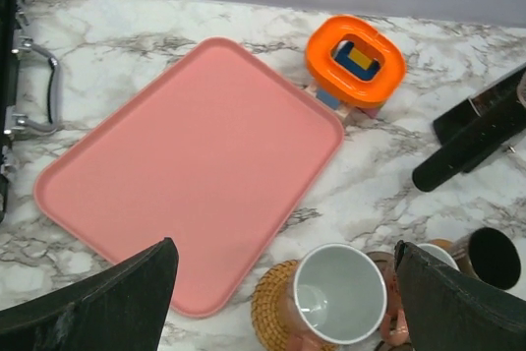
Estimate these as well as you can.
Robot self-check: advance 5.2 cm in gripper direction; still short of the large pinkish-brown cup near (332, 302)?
Yes.

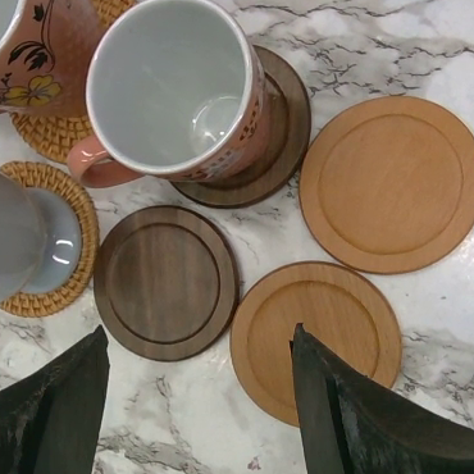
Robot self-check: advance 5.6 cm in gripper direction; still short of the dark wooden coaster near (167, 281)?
Yes.

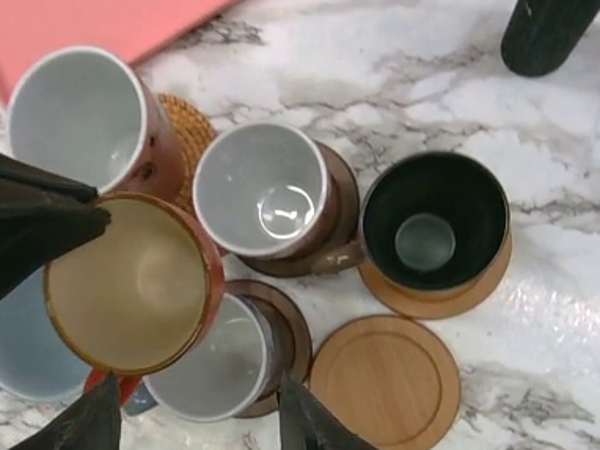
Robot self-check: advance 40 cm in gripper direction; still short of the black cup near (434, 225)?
No.

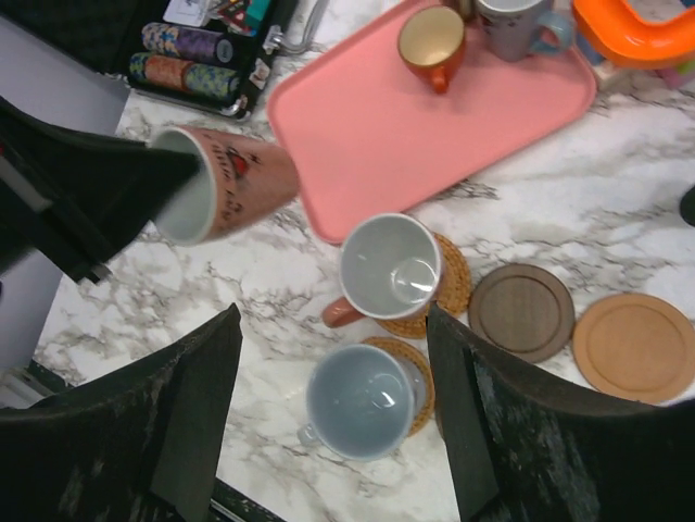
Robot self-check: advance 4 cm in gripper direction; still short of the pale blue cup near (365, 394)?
Yes.

